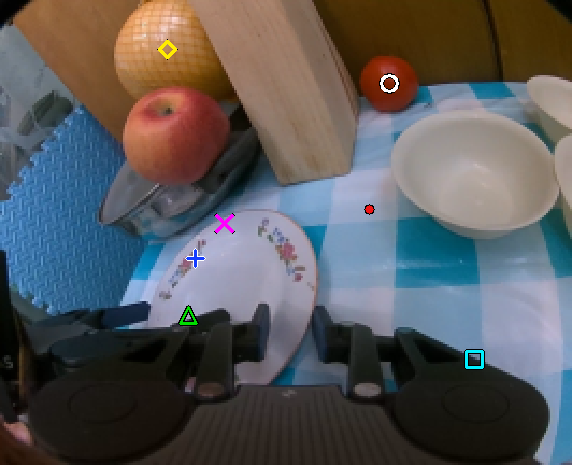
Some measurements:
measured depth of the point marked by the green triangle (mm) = 221
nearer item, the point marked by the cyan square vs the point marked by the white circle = point marked by the cyan square
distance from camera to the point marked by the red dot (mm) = 200
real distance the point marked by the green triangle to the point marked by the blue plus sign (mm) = 60
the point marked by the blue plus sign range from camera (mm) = 252
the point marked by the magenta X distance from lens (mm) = 252
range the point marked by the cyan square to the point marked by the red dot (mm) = 153
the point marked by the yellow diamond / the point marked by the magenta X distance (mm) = 183
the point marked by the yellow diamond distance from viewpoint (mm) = 175
